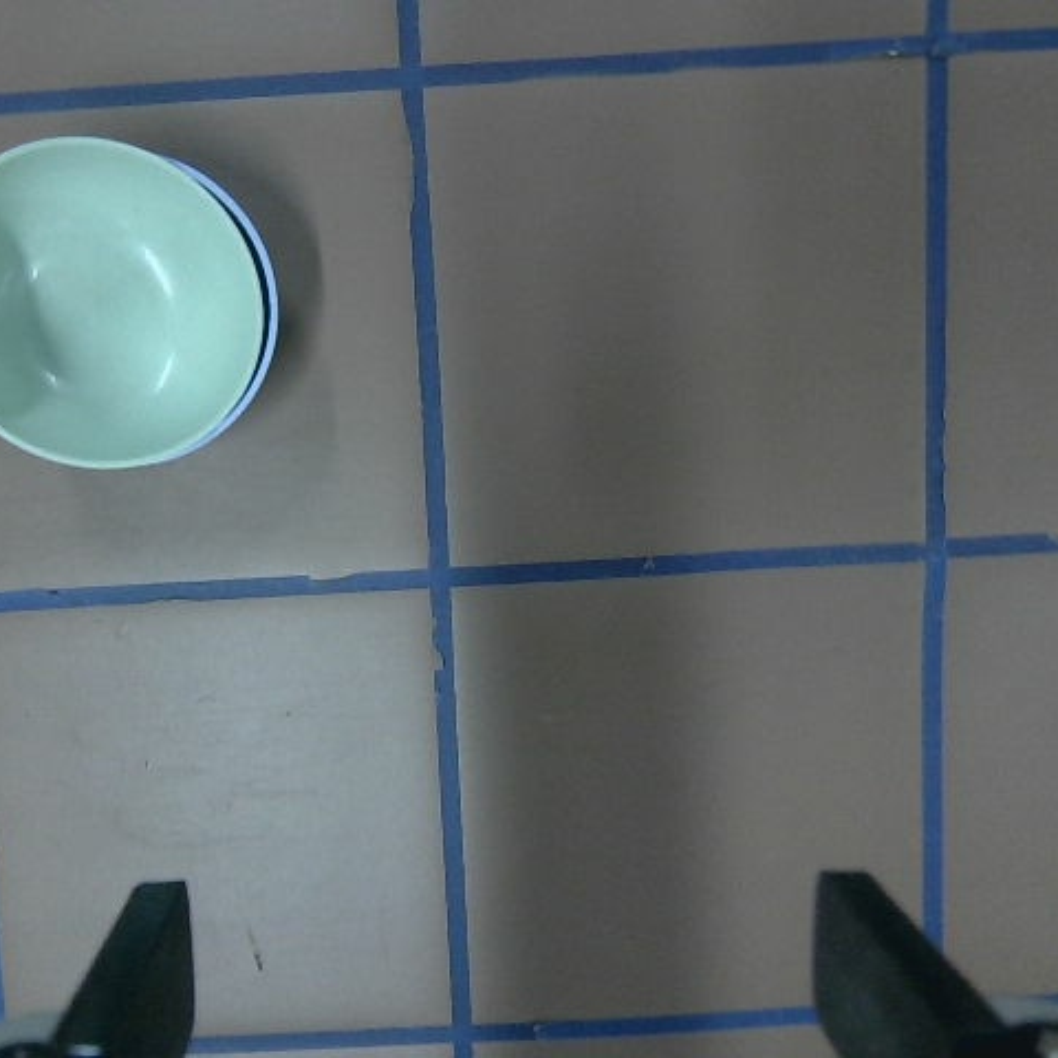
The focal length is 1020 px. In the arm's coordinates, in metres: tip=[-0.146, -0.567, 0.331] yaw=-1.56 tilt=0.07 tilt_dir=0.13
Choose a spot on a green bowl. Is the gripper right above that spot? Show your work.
Green bowl: at (93, 320)
Where the gripper would land: (453, 616)
Error right in the image ≈ -0.166 m
Error up in the image ≈ 0.146 m
Image right, in the arm's axes = (cos(yaw), sin(yaw)) = (cos(-1.56), sin(-1.56)) = (0.011, -1.000)
Image up, in the arm's axes = (-sin(yaw), cos(yaw)) = (1.000, 0.011)
Move = error right × image right + error up × image up = -0.166 × (0.011, -1.000) + 0.146 × (1.000, 0.011) = (0.144, 0.168) m
Goal = tip + move = (-0.146, -0.567) + (0.144, 0.168) = (-0.002, -0.399) m
Length of the move = √(0.144² + 0.168²) = 0.221 m
Lined up (within 0.02 m)? 0.221 ≥ 0.02, so no
